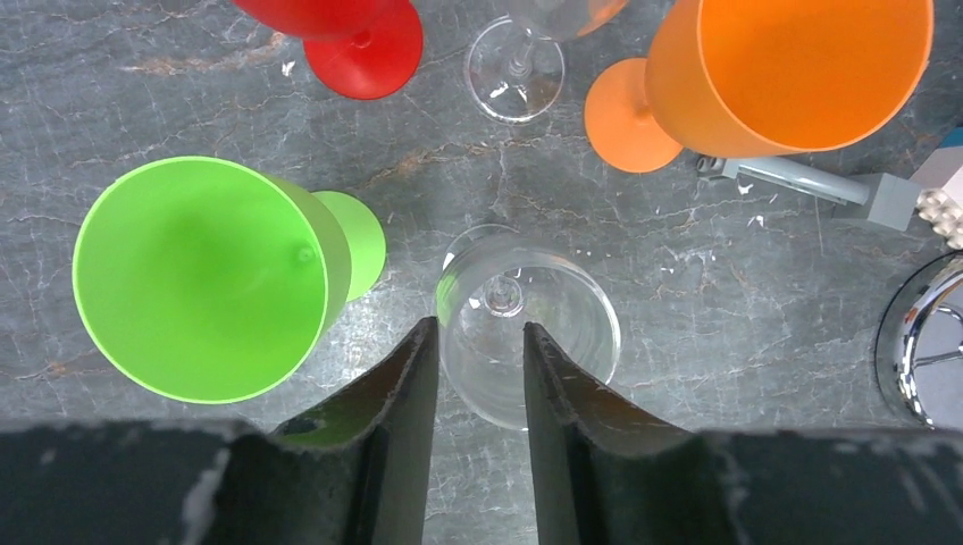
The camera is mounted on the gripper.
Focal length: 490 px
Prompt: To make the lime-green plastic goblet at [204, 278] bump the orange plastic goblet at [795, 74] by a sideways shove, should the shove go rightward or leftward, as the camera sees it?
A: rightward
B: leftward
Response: A: rightward

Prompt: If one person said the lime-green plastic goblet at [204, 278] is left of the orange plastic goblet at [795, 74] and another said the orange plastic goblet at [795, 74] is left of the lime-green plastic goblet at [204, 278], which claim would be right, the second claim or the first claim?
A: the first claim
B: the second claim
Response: A: the first claim

